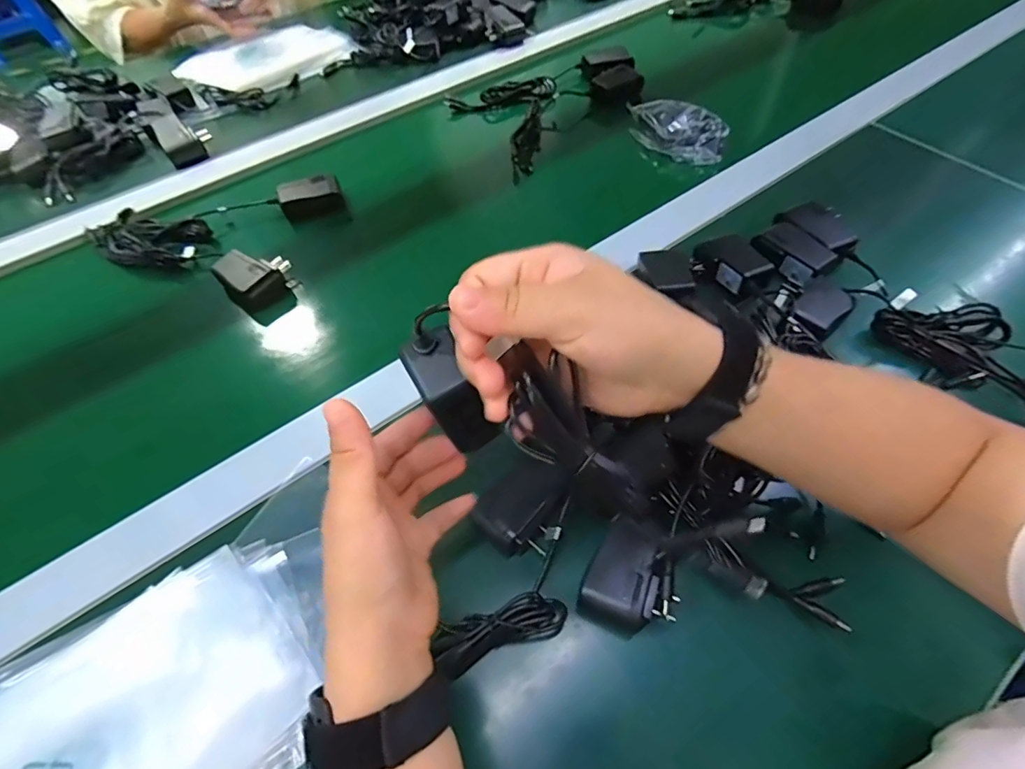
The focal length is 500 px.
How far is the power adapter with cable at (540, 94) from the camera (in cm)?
73.9
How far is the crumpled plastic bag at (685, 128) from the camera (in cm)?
64.4
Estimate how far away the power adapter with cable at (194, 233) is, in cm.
60.2
